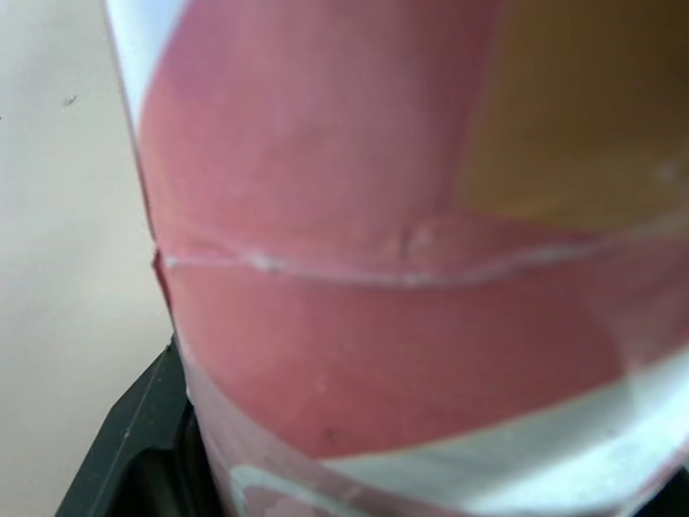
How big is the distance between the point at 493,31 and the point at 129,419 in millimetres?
72

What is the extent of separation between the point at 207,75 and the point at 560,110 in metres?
0.048

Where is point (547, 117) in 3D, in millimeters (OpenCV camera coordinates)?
(27, -18, 59)

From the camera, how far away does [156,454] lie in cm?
5.8

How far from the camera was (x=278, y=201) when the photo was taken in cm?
6.3

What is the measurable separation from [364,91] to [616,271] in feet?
0.133

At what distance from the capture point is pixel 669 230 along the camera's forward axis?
0.203 feet

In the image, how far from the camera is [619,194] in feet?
0.202

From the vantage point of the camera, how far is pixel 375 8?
5.5 cm

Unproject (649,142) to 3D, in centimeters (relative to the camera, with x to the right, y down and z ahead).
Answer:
(4.2, -1.6, 6.2)

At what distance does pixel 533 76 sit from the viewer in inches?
2.29

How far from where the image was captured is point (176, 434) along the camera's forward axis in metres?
0.060

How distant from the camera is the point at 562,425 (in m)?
0.053

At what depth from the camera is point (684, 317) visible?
0.203 feet

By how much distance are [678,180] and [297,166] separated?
0.176 feet

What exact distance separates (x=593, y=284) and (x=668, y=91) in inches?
1.12

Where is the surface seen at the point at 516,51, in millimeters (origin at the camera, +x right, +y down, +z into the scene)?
(22, -26, 57)

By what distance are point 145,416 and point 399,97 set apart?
0.056 metres
